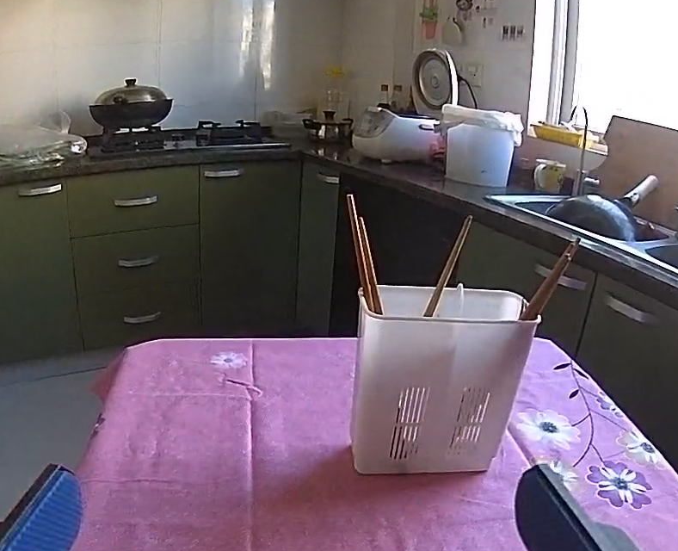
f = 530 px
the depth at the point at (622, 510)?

approximately 40cm

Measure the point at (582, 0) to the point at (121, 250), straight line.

approximately 185cm

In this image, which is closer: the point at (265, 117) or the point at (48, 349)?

the point at (48, 349)

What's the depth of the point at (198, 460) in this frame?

approximately 44cm

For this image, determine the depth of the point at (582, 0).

approximately 154cm

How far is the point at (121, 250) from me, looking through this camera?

approximately 175cm

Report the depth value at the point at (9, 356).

approximately 165cm

